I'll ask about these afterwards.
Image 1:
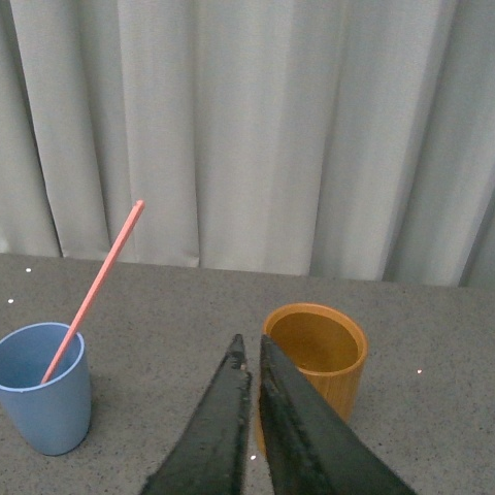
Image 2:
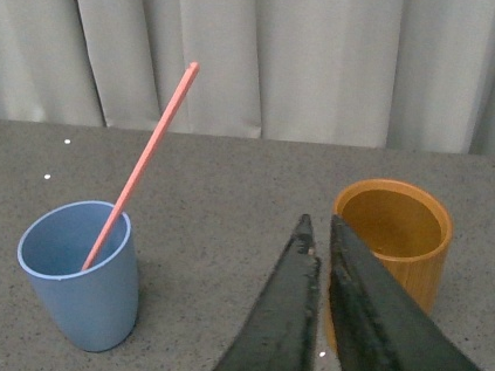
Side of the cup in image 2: left.
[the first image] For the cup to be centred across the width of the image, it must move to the right.
